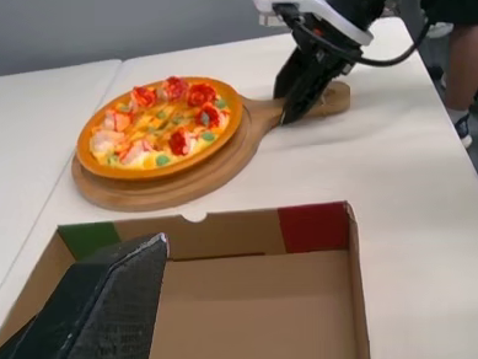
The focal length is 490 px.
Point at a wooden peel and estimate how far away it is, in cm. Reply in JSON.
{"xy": [117, 196], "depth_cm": 45.5}
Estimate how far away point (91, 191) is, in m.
0.471
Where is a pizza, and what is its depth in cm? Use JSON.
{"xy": [159, 126], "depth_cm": 49.6}
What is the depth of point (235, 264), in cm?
36.6
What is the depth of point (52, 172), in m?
0.533
